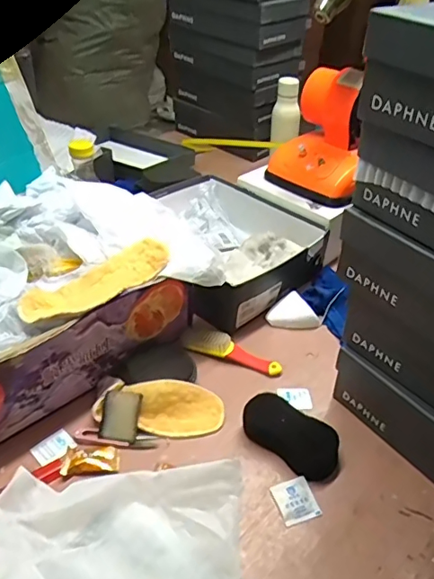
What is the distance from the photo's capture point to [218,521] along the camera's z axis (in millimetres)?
449

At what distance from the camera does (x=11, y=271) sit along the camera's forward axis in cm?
65.6

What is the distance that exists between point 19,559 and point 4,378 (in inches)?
8.72

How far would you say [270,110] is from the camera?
118.2 cm

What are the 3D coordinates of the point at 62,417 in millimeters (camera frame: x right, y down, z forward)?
(-200, 167, 695)

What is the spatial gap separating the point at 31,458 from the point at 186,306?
11.01 inches

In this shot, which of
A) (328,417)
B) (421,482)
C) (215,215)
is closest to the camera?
(421,482)

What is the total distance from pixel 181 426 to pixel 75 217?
1.143ft

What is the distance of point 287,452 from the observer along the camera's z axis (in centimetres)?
62.9

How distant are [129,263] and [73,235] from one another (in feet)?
0.327

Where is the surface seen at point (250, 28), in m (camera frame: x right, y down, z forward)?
(0.072, -0.558, 1.087)

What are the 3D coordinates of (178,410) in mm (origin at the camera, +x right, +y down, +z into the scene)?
(-49, 157, 676)

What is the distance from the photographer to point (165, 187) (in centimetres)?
101.3

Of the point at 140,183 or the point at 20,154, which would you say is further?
the point at 140,183

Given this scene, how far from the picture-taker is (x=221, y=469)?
470mm

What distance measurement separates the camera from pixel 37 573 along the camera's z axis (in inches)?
16.81

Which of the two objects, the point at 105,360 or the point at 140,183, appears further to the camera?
the point at 140,183

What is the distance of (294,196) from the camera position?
3.073 feet

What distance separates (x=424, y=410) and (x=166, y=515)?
1.015 feet

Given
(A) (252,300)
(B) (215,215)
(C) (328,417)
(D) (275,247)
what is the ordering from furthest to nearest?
(B) (215,215) > (D) (275,247) > (A) (252,300) > (C) (328,417)

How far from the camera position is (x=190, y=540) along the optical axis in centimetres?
45.0

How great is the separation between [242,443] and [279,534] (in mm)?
122

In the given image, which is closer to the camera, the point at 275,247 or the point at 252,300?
the point at 252,300
